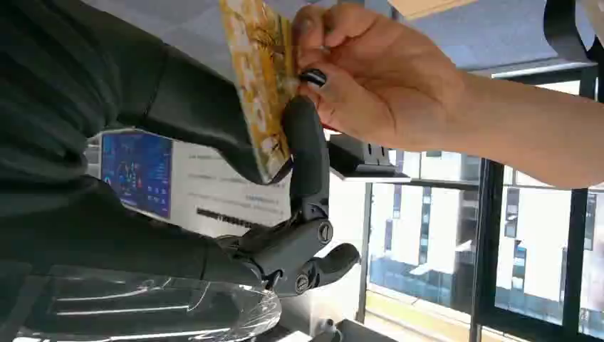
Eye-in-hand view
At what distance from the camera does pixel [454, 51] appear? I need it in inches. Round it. 98
